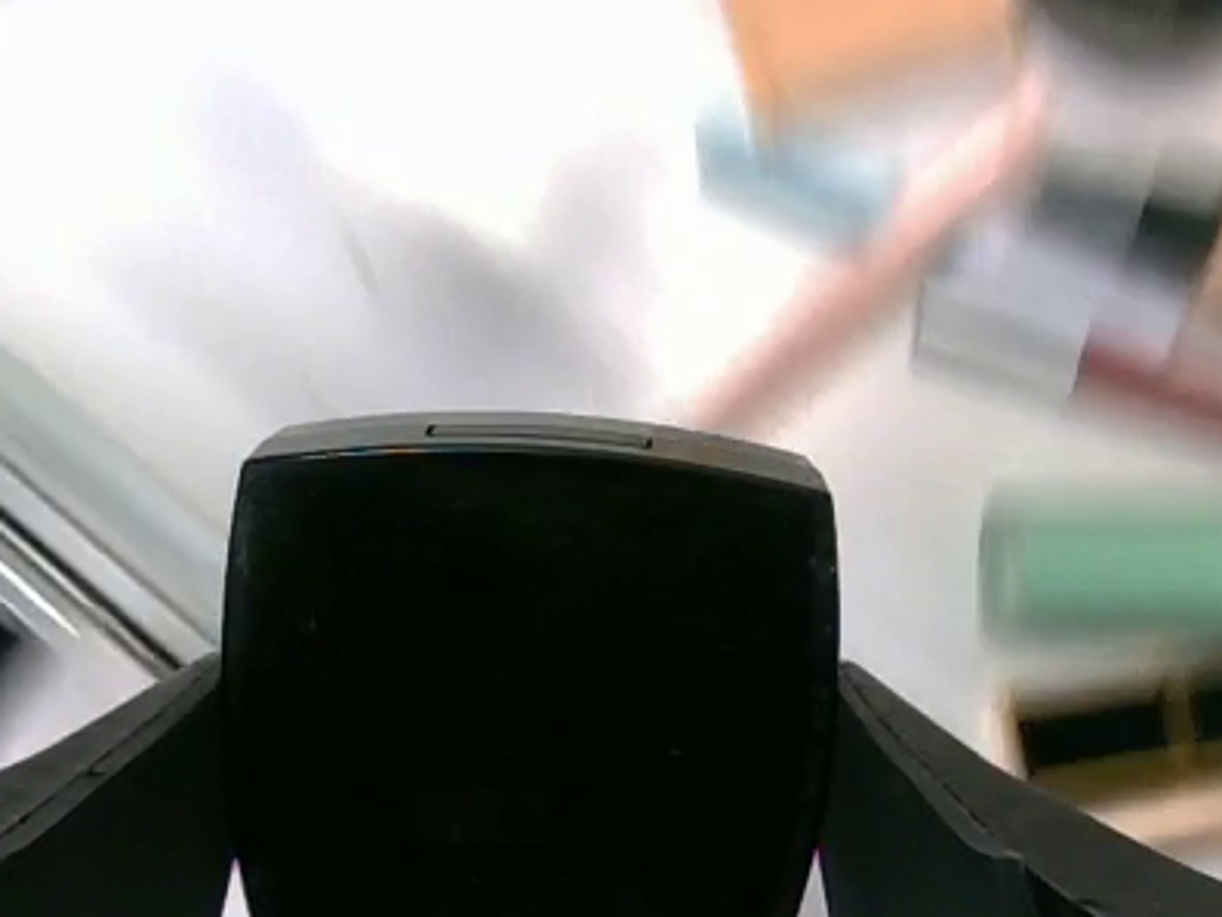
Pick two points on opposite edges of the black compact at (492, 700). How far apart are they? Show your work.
True size ≈ 6.3 cm
Opposite edges: (223, 685), (831, 720)
Size in the image = sqrt((831 - 223)^2 + (720 - 685)^2) = 609 px
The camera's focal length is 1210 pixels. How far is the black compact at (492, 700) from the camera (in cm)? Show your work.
Depth = focal length * true size / size in the image = 1210 * 6.3 / 609 = 12.5 cm
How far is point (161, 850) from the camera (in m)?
0.116
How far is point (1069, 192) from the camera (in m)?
0.288
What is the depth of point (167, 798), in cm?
11.8
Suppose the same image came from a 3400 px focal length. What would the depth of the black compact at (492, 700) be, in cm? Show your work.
Depth = focal length * true size / size in the image = 3400 * 6.3 / 609 = 35.2 cm
